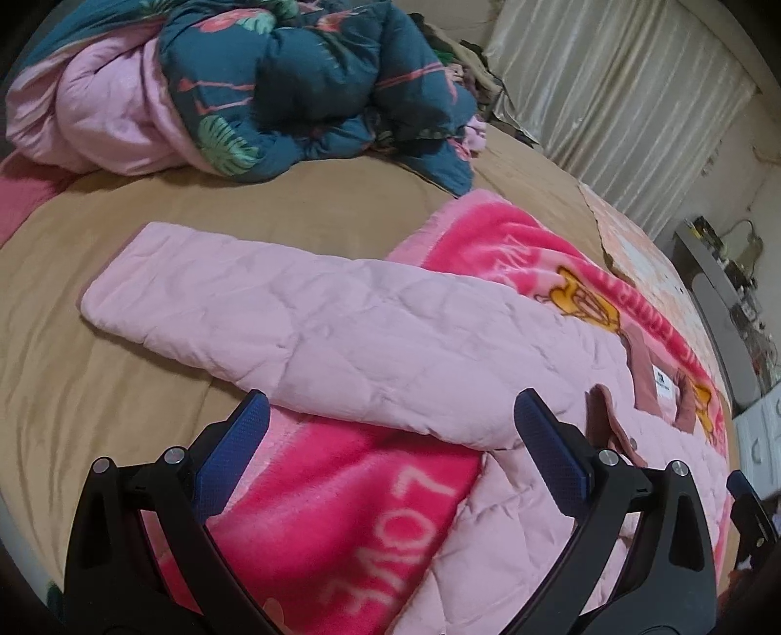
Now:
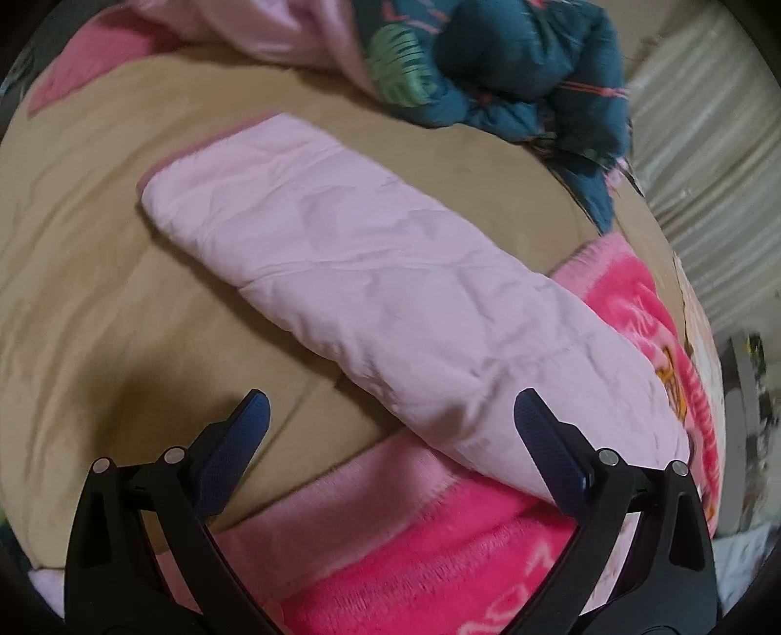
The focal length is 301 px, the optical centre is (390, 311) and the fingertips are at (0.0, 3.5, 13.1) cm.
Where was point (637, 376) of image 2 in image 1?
[481, 303]
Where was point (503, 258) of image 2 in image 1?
[320, 261]
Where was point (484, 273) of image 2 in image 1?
[292, 278]
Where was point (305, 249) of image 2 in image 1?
[169, 309]
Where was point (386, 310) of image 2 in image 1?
[211, 326]
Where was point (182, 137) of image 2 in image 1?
[93, 264]
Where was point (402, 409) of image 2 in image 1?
[241, 382]
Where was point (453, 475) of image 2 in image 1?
[299, 422]
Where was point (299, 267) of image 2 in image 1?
[166, 319]
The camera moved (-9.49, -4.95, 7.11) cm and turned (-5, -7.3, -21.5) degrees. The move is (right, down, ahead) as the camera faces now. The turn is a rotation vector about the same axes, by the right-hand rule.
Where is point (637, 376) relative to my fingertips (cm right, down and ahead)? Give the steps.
In image 1: (481, 303)
Lens distortion: too large to triangulate
Estimated depth ≈ 19.4 cm
Right of the camera ≈ 21.8 cm
Down from the camera ≈ 5.8 cm
From the fingertips = (right, down, depth) − fingertips = (21.8, 5.8, 19.4) − (0.0, 3.5, 13.1) = (21.8, 2.3, 6.3) cm
Between the fingers? no
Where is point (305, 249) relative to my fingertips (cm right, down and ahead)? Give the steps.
In image 1: (169, 309)
Lens distortion: too large to triangulate
Estimated depth ≈ 14.5 cm
Right of the camera ≈ -4.2 cm
Down from the camera ≈ -3.1 cm
From the fingertips = (right, down, depth) − fingertips = (-4.2, -3.1, 14.5) − (0.0, 3.5, 13.1) = (-4.2, -6.6, 1.4) cm
Between the fingers? no
